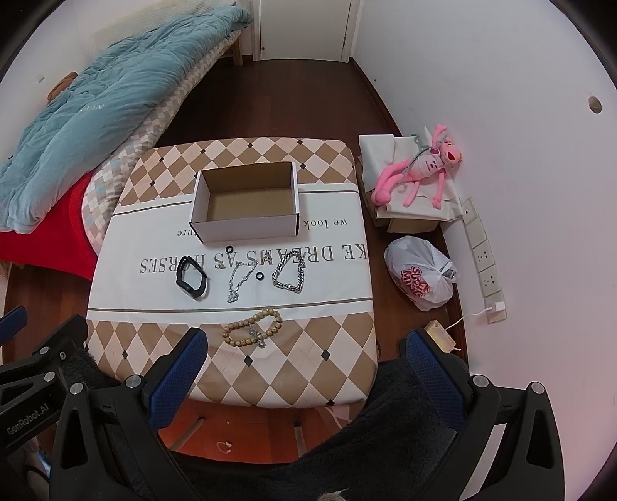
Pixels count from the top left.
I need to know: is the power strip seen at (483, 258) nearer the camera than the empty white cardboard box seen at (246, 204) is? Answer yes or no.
No
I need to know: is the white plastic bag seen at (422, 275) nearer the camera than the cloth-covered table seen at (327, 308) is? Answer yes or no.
No
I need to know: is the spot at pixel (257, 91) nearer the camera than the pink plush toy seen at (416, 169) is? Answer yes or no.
No
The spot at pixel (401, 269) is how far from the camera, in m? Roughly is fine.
0.77 meters
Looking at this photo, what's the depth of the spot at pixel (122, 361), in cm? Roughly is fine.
31 centimeters
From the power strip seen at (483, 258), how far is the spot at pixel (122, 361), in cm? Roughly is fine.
102 centimeters
